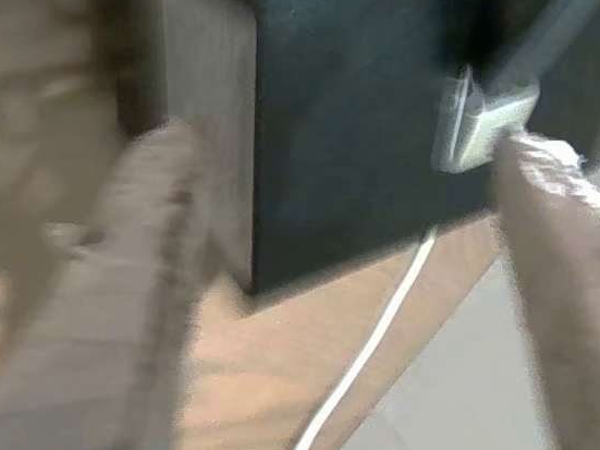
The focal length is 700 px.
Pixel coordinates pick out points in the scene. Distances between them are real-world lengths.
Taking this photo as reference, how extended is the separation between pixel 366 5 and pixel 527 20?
3.8cm

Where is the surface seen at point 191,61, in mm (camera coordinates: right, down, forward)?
(-31, -47, 197)

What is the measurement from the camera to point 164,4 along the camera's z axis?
20.3cm

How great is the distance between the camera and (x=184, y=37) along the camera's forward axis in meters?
0.20

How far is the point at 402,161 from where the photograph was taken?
20.0cm

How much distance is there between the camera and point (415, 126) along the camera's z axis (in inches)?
7.63

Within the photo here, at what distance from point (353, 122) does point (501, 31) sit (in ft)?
0.14

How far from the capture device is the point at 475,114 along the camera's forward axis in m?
0.19

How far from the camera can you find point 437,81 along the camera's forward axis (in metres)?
0.19

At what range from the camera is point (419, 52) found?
0.18 meters

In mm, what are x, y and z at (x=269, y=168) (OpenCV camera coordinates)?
(-8, -15, 180)

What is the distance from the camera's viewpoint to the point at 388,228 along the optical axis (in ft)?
0.71

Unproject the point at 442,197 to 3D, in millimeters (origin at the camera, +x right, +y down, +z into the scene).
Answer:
(44, -9, 219)

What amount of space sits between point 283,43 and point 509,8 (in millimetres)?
56

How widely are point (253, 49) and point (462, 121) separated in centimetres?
6.8

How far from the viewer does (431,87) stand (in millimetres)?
188
